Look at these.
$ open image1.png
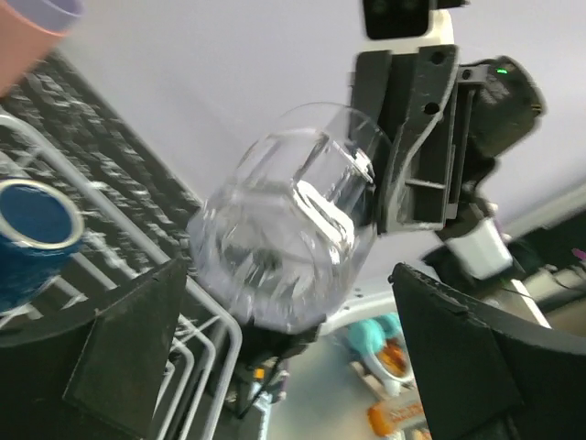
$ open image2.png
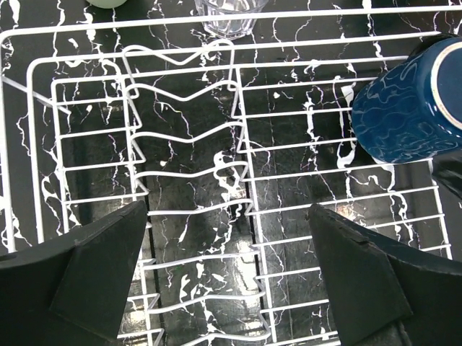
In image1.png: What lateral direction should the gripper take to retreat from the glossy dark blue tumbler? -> right
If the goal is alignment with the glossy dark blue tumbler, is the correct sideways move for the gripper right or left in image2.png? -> right
